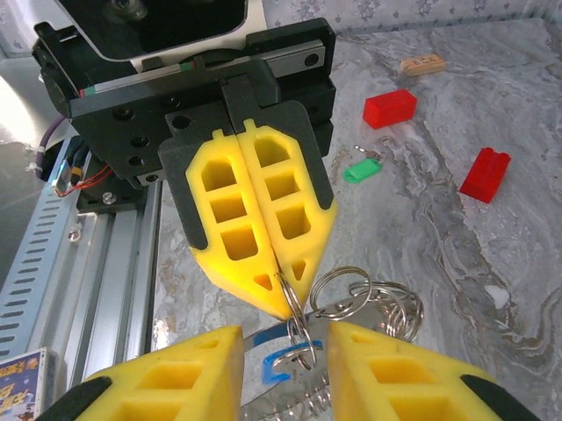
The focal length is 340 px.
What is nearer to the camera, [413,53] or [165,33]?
[165,33]

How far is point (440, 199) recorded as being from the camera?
14.27 inches

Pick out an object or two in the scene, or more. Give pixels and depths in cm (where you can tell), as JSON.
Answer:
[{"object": "green key", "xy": [362, 169], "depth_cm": 38.9}, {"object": "blue key", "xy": [277, 363]}]

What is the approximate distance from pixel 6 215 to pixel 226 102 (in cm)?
37.1

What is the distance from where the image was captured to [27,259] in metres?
0.324

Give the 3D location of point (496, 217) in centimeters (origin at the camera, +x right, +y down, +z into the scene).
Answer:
(21.7, 0.6, 34.5)

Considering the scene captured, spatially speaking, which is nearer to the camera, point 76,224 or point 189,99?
point 189,99

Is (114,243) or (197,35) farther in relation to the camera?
(114,243)

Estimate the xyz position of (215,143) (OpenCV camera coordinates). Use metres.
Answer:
(-0.022, -0.022, 0.114)

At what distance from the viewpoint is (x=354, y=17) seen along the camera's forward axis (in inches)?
25.63

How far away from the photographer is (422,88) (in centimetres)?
50.4

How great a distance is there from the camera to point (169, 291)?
11.81 inches

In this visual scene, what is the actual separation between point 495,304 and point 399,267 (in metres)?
0.082

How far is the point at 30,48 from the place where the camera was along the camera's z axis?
1.966ft

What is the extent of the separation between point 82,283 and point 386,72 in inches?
19.79

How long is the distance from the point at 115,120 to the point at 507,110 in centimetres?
51.4

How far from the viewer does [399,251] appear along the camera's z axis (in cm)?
32.2

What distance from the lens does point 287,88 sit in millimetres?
150
